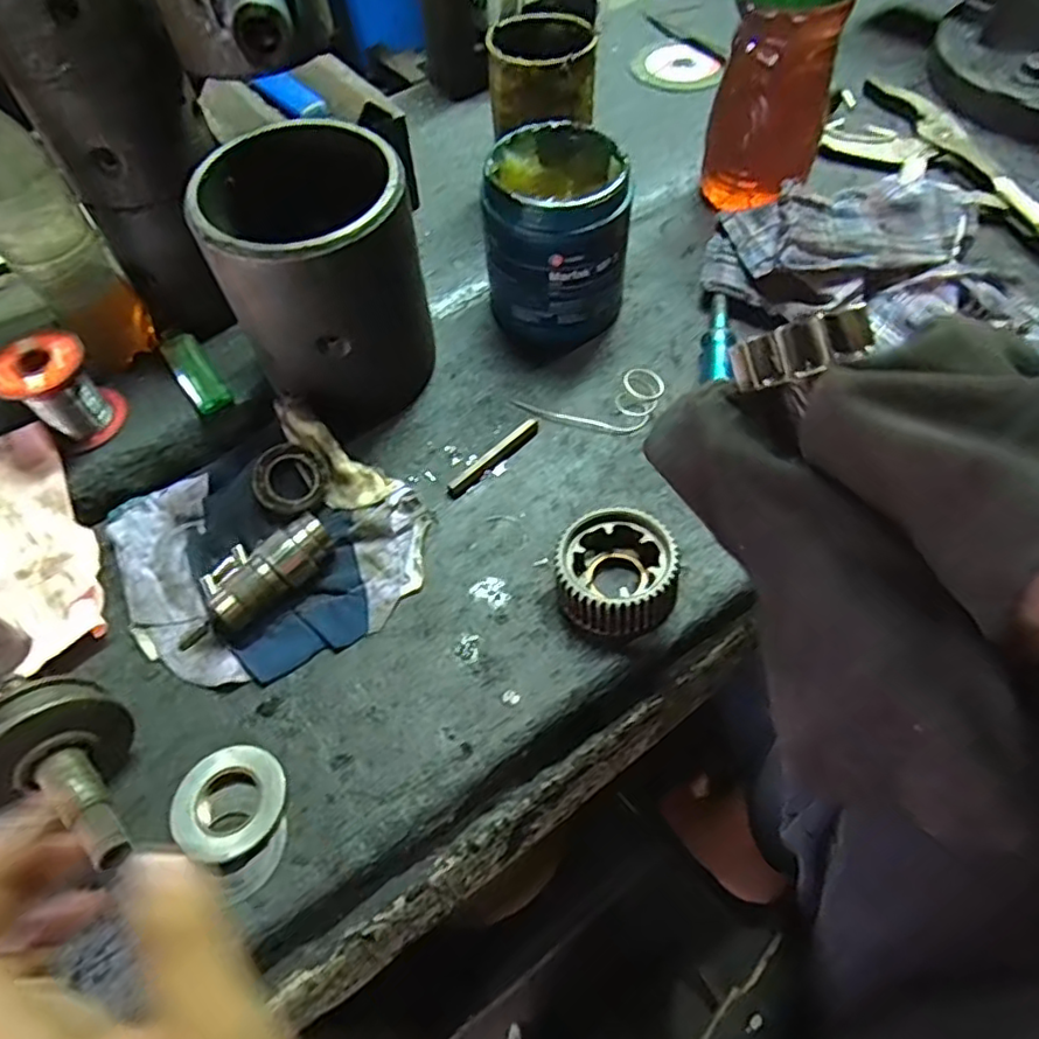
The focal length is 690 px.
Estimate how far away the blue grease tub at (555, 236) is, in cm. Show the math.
Edges: (553, 120), (553, 353)
Actual span ~ 15.1 cm
Span in pixels = 353 - 120 = 233 px
Distance = focal length * actual span / span in pixels = 690 * 15.1 / 233 = 44.7 cm
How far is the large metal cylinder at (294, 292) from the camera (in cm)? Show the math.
Edges: (258, 129), (399, 413)
Actual span ~ 18.5 cm
Span in pixels = sqrt((399 - 258)**2 + (413 - 129)**2) = 317 px
Distance = focal length * actual span / span in pixels = 690 * 18.5 / 317 = 40.3 cm
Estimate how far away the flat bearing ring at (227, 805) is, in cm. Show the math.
Edges: (229, 746), (229, 864)
Actual span ~ 5.5 cm
Span in pixels = 864 - 746 = 118 px
Distance = focal length * actual span / span in pixels = 690 * 5.5 / 118 = 32.2 cm
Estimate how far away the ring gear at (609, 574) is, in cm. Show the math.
Edges: (618, 507), (618, 641)
Actual span ~ 6.9 cm
Span in pixels = 641 - 507 = 134 px
Distance = focal length * actual span / span in pixels = 690 * 6.9 / 134 = 35.5 cm
